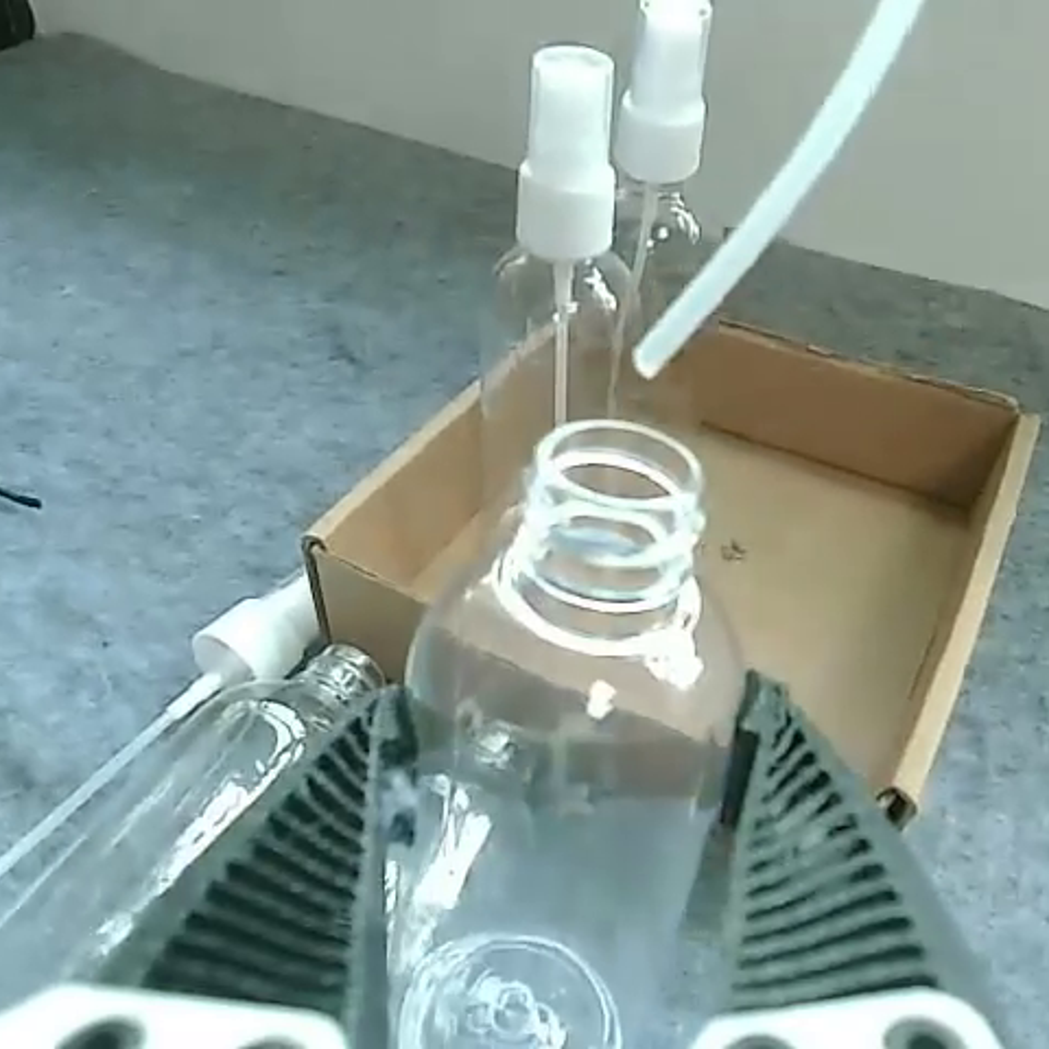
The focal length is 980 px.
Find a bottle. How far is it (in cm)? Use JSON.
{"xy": [575, 667], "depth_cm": 11.4}
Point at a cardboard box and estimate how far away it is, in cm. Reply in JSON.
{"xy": [864, 481], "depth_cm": 33.2}
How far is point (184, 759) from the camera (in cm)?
24.0
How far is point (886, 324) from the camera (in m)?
0.42
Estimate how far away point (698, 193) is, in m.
0.48
